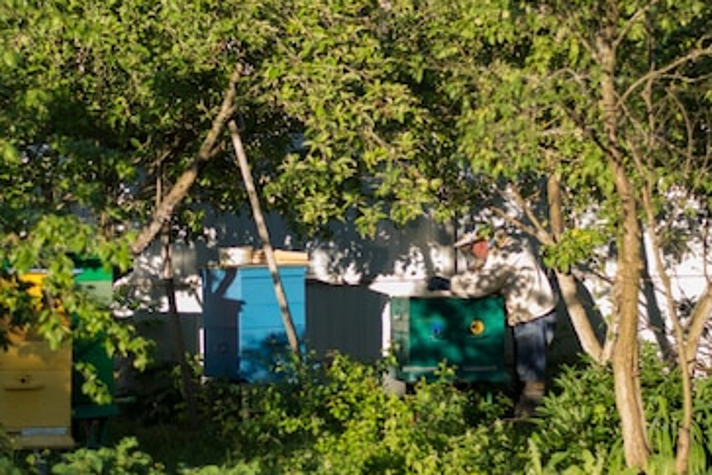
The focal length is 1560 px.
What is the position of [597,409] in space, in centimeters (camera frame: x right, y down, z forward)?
(202, 144, 1314)

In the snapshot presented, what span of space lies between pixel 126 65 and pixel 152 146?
4.63 feet

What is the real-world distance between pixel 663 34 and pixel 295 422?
405 centimetres

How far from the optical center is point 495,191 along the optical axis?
46.3ft

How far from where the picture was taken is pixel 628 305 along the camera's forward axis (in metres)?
11.4

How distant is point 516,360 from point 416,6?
6231mm

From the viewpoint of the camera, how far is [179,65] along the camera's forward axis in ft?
43.4

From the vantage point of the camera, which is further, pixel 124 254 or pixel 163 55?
pixel 163 55

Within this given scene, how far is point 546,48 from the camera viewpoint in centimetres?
1111

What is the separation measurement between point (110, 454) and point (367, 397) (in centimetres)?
321

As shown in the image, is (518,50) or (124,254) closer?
(124,254)

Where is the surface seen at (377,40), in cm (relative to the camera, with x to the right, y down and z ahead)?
(18, -163, 1283)

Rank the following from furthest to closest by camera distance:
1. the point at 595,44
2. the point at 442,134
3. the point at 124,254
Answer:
the point at 442,134
the point at 595,44
the point at 124,254

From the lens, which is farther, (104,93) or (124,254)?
(104,93)

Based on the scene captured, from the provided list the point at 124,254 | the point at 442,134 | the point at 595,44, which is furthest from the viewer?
the point at 442,134

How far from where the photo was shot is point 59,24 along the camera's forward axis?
10646mm

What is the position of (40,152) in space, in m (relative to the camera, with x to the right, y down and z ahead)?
(-2.68, -0.72, 13.17)

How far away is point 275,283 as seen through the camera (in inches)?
581

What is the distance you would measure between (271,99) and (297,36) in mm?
750

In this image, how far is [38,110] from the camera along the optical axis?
11.3m

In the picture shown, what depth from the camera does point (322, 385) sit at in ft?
42.5

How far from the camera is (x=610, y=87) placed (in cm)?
1086

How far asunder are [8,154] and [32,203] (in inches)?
71.3
